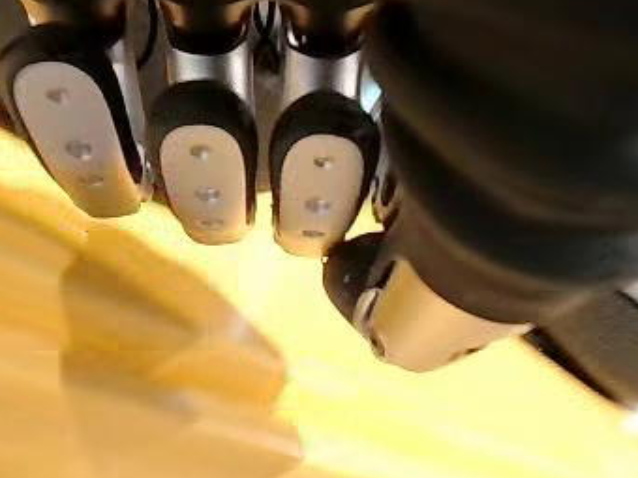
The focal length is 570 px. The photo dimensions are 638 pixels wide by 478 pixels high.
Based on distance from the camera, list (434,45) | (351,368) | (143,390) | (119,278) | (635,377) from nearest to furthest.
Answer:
(434,45), (143,390), (119,278), (351,368), (635,377)

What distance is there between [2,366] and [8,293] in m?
0.021

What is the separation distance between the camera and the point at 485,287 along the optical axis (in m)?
0.077

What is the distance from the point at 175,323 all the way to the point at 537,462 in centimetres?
10.9

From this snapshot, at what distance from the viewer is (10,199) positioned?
12.3cm

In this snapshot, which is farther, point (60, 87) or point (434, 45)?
point (60, 87)

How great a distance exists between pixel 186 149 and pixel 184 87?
0.011 metres

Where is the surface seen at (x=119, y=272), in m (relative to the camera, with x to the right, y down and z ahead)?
(-0.041, 0.007, 0.111)

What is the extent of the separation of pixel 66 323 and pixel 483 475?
0.321ft

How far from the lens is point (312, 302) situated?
16.1 centimetres

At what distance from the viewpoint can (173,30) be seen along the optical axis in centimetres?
10.0

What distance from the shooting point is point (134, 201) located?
122 mm

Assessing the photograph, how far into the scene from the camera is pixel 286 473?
9.3 cm

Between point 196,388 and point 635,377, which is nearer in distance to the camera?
point 196,388

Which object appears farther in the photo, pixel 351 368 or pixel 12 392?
pixel 351 368

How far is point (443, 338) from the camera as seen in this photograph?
0.316ft

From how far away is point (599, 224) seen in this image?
0.199 ft

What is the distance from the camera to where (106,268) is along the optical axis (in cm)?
11.1

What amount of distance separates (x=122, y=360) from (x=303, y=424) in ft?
0.116

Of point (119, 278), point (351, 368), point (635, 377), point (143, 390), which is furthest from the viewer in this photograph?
point (635, 377)

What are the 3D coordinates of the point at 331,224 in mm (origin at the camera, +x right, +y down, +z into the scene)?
(3, -3, 117)

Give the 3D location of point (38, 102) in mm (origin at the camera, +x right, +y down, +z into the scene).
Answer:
(-48, -24, 94)

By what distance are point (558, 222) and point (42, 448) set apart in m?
0.069
